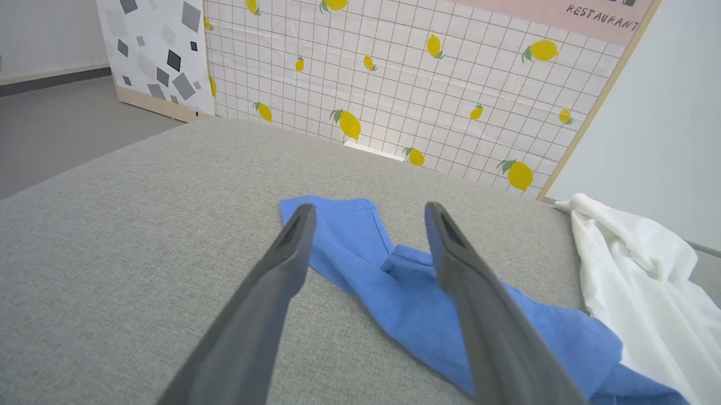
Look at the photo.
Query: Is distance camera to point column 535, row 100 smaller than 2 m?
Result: Yes.
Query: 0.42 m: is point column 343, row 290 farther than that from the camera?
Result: No.
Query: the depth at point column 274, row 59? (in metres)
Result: 0.939 m.
